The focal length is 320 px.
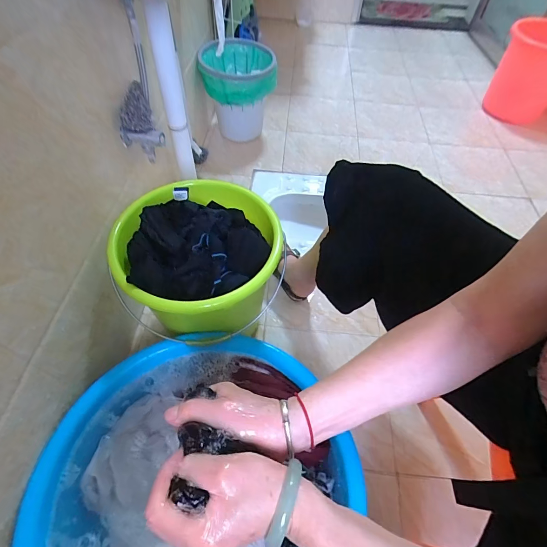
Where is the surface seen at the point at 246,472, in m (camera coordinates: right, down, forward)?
(-0.021, 0.157, 0.252)

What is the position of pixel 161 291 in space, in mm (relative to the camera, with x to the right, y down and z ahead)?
(-184, 29, 527)

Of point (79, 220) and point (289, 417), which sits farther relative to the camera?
point (79, 220)

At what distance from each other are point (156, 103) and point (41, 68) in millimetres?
345

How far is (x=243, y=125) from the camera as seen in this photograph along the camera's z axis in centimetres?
115.6

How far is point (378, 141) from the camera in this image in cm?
120.7

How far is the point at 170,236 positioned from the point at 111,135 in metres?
0.237

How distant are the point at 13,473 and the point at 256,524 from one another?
40.8cm

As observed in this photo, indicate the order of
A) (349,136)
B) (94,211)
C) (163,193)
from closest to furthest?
(94,211) → (163,193) → (349,136)

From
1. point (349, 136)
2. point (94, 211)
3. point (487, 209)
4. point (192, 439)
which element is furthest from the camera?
point (349, 136)

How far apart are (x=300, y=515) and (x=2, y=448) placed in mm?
419

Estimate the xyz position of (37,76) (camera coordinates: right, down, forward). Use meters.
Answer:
(-0.317, -0.264, 0.430)

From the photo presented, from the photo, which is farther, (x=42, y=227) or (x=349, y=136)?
(x=349, y=136)

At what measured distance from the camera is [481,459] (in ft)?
2.103

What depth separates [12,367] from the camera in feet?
1.391

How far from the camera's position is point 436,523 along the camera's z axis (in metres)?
0.603

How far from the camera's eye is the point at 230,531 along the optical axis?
0.235 meters

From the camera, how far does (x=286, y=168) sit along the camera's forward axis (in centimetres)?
118.5

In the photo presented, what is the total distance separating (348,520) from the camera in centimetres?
24.8

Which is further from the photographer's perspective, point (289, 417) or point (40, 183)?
point (40, 183)

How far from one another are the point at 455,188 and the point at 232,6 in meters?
1.027

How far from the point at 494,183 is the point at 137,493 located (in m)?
1.404

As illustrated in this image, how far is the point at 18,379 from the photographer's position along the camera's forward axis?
1.431 ft
